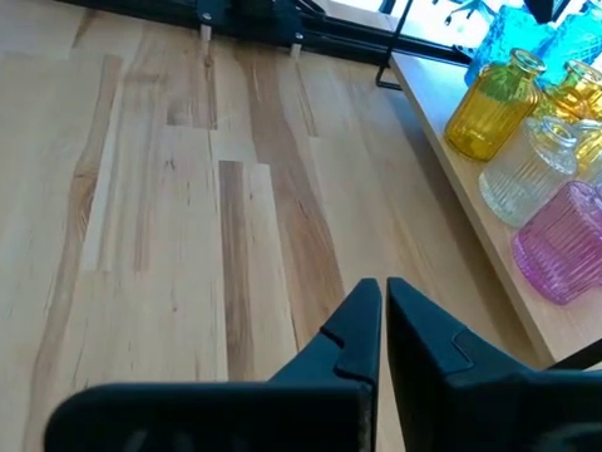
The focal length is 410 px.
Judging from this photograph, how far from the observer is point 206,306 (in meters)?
0.272

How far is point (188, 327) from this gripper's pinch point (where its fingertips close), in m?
0.183

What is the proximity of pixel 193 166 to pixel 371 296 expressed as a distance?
0.289 m

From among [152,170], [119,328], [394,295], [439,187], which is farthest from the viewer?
[439,187]

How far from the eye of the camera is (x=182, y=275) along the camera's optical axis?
28.3 centimetres

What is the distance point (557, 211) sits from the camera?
279 mm

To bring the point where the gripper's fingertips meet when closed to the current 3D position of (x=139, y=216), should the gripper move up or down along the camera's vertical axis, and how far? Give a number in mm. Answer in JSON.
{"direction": "up", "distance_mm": 25}

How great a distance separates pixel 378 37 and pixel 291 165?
30.9 centimetres

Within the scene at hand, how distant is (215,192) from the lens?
0.336 meters

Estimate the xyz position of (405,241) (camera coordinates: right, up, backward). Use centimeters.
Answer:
(9.4, -1.4, -35.5)

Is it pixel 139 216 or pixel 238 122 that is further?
pixel 238 122

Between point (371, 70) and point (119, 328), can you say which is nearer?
point (119, 328)

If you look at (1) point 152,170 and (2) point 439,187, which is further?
(2) point 439,187

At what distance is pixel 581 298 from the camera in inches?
11.65

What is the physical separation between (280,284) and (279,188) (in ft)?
0.316

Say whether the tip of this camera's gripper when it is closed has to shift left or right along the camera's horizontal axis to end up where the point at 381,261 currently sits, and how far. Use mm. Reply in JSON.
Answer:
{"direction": "right", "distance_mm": 46}

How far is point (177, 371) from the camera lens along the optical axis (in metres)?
0.243

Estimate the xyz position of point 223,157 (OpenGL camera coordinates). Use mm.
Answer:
(-67, 60, -365)

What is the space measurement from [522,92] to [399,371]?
0.336 metres

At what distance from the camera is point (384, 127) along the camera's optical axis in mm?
462

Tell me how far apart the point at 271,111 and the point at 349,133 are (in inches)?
3.36

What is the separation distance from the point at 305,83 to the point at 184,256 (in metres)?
0.278

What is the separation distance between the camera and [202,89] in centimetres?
41.9

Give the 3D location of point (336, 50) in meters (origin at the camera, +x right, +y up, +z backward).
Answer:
(0.048, 0.232, -0.535)

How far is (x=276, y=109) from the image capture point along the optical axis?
0.430 meters

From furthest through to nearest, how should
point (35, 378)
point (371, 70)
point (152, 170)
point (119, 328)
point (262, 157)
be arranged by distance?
point (371, 70)
point (262, 157)
point (152, 170)
point (119, 328)
point (35, 378)

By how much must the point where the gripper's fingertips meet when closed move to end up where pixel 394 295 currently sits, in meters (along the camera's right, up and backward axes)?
(-0.001, 0.003, 0.019)
